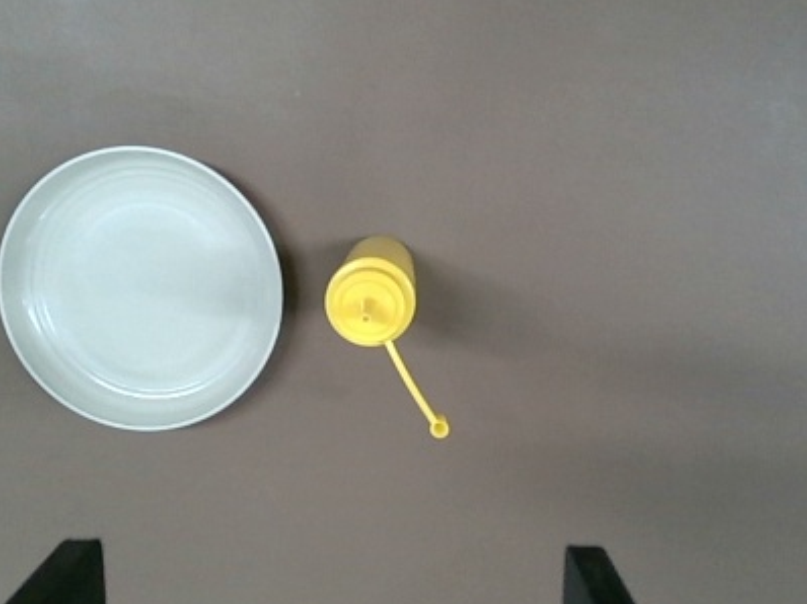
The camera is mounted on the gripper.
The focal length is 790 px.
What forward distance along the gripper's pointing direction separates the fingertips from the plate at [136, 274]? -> 0.395 meters forward.
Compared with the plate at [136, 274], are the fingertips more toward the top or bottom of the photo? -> The fingertips are closer to the bottom edge than the plate at [136, 274].
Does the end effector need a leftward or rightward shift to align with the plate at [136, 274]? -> Going by the photo, left.
